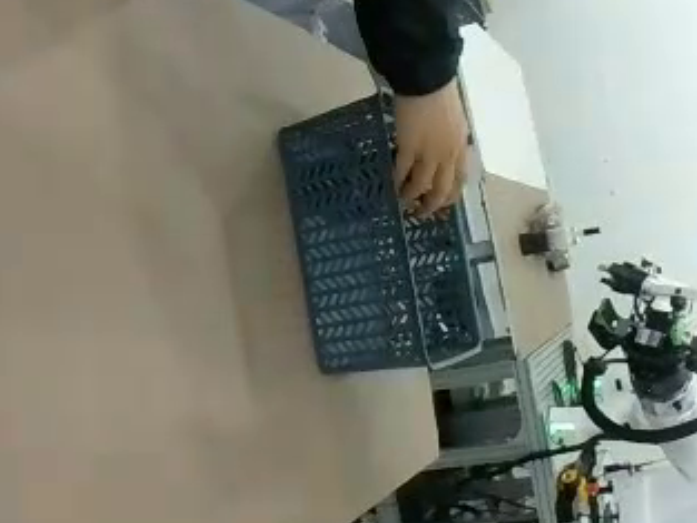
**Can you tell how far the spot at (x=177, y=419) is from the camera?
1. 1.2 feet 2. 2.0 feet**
2. 2.0 feet

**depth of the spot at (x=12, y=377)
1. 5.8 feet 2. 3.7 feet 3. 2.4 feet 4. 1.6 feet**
4. 1.6 feet

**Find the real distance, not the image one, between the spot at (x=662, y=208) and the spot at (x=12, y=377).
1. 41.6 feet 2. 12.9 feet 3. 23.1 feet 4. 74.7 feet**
2. 12.9 feet

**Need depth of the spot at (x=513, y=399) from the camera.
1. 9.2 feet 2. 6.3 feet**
1. 9.2 feet

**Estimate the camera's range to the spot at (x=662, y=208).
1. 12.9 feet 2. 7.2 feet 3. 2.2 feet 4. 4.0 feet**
1. 12.9 feet

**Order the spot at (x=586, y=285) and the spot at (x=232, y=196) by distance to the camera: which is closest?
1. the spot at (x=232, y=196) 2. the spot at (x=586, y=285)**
1. the spot at (x=232, y=196)

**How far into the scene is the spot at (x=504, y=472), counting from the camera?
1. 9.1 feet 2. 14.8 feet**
1. 9.1 feet

